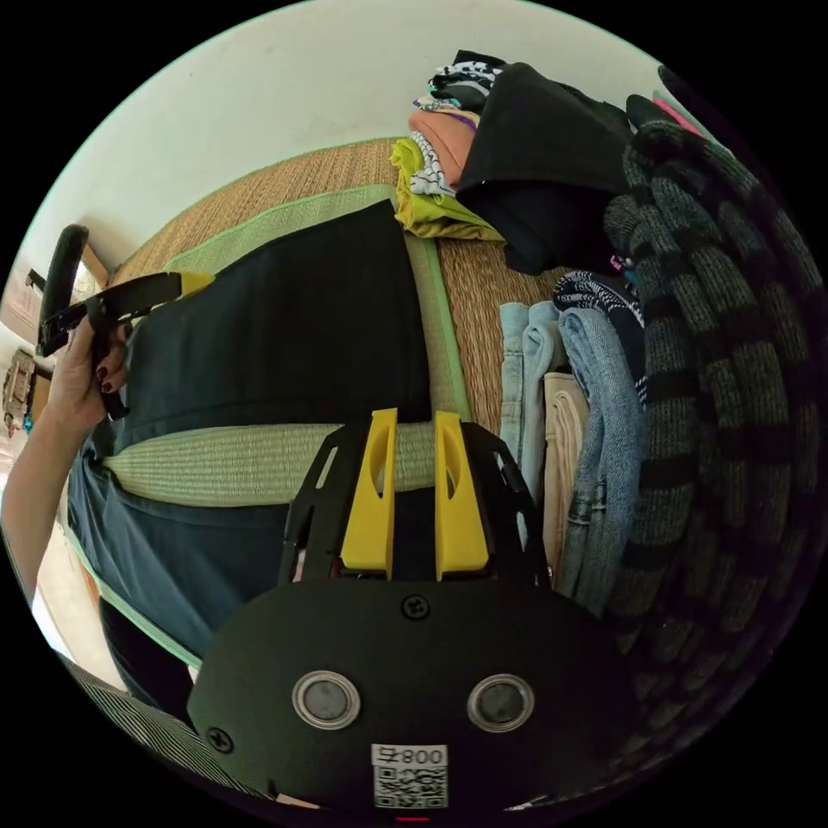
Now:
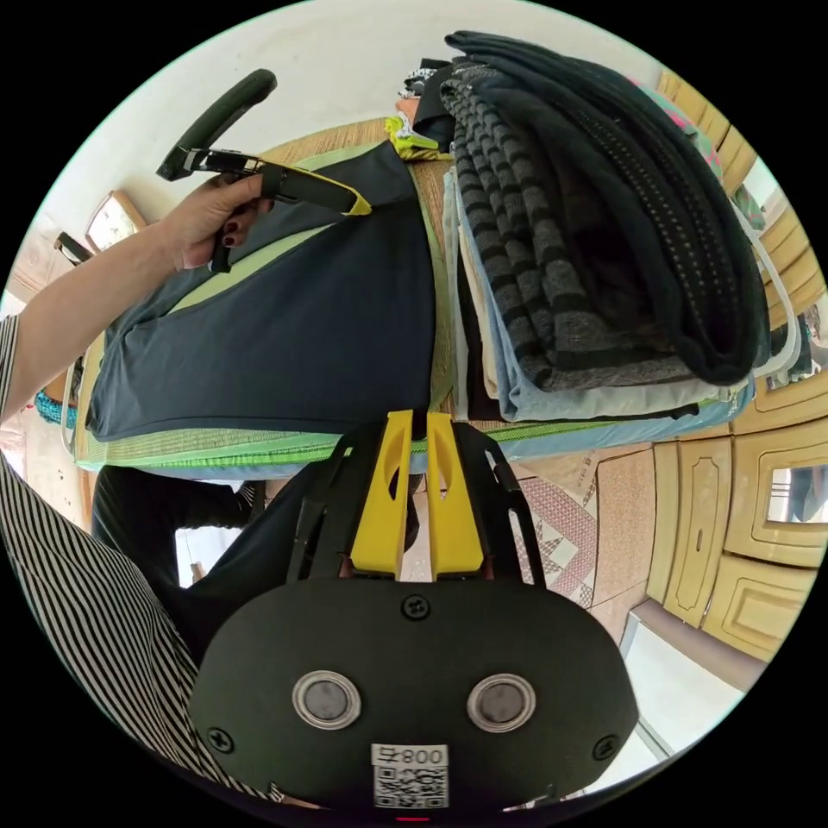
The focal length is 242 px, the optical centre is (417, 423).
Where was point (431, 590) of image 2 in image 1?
on the gripper
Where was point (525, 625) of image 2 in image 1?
on the gripper
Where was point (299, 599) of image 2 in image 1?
on the gripper
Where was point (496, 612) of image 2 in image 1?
on the gripper
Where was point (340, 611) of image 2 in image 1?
on the gripper
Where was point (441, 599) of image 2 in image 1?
on the gripper
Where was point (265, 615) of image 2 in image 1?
on the gripper
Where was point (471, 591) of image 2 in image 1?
on the gripper
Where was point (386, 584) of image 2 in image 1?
on the gripper
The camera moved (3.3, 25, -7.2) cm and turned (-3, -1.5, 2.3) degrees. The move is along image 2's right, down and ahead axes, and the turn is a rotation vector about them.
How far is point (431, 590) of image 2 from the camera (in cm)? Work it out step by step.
Match in image 1: it moves with the camera, so can't triangulate
Depth by eye: about 4.8 cm
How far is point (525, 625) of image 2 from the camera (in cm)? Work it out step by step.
Match in image 1: it moves with the camera, so can't triangulate
Depth by eye: about 4.0 cm
